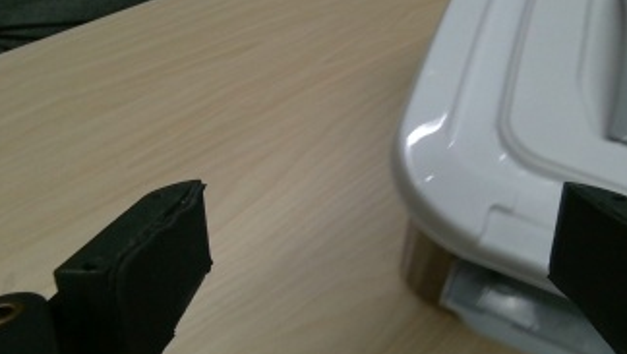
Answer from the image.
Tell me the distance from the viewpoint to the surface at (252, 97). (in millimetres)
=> 346 mm
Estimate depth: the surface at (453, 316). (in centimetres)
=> 24 cm
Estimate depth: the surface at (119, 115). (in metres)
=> 0.34 m
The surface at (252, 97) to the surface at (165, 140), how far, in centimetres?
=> 8 cm
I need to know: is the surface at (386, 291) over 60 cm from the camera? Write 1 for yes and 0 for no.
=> 0
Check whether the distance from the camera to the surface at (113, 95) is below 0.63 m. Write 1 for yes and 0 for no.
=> 1
